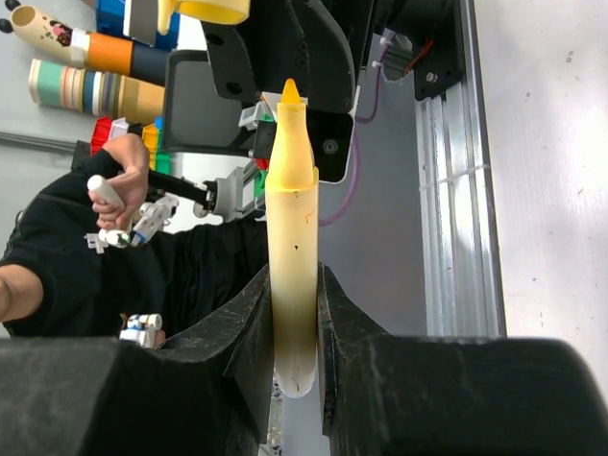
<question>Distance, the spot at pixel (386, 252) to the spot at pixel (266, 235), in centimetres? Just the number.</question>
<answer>55.5</answer>
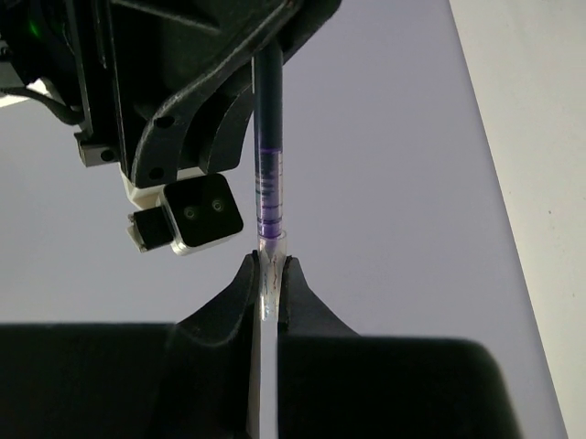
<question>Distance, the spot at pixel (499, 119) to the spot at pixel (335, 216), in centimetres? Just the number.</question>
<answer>30.3</answer>
